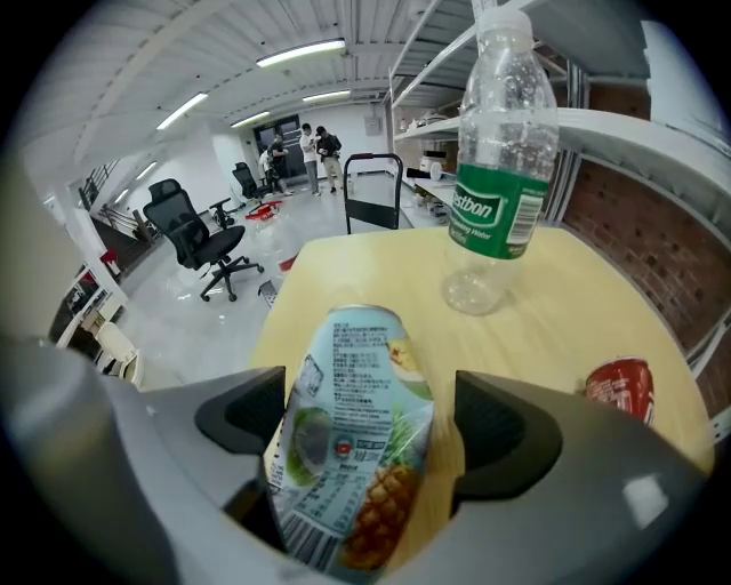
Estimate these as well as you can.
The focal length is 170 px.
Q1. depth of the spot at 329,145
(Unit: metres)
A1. Approximately 2.987 metres.

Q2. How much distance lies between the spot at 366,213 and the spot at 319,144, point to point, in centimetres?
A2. Just about 333.4 centimetres.

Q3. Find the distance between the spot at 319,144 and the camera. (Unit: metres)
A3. Close to 2.973 metres.

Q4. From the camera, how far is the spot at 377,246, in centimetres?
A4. Close to 27.3 centimetres.

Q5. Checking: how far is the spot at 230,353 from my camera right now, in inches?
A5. About 35.3 inches from the camera.

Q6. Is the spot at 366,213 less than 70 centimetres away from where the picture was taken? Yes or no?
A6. no

